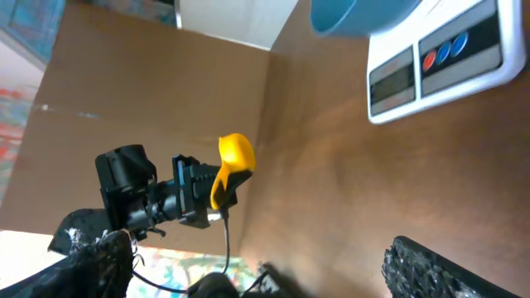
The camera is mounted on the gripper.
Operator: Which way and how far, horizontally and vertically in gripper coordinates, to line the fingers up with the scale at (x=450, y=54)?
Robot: 15.3 centimetres right, then 5.1 centimetres up
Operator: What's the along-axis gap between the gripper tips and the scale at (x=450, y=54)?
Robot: about 16.1 centimetres
